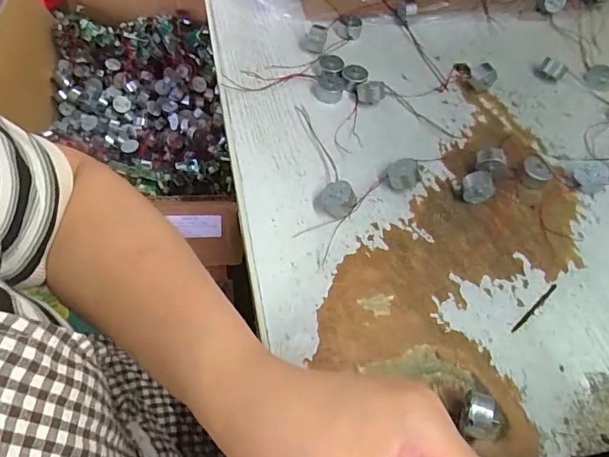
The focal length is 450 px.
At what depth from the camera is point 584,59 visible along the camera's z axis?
1.497 feet

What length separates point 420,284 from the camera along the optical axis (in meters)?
0.307

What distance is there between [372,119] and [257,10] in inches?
7.33

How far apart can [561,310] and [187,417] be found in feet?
1.081

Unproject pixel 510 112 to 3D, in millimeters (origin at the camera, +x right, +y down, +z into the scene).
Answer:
(186, -105, 408)

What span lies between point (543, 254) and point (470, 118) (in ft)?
0.468

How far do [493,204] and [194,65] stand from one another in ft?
1.798

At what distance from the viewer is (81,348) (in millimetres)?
220

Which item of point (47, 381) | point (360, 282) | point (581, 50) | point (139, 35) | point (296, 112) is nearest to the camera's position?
point (47, 381)

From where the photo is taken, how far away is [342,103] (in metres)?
0.401

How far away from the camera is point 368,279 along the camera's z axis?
308mm

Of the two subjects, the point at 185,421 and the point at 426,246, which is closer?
the point at 426,246

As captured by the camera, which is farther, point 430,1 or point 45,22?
point 45,22

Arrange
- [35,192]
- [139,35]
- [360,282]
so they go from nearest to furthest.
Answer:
1. [35,192]
2. [360,282]
3. [139,35]

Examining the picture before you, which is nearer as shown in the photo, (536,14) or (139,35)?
(536,14)

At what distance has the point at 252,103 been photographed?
0.396m

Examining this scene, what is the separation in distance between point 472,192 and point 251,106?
19.8cm

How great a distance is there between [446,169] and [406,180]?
48 millimetres

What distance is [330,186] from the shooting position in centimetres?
33.1

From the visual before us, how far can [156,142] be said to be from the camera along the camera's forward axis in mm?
638

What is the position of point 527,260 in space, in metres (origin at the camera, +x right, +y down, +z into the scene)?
(0.160, 0.023, 0.322)

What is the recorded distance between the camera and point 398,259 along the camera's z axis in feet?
1.035

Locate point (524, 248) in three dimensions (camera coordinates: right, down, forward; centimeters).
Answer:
(16.0, 1.4, 32.7)
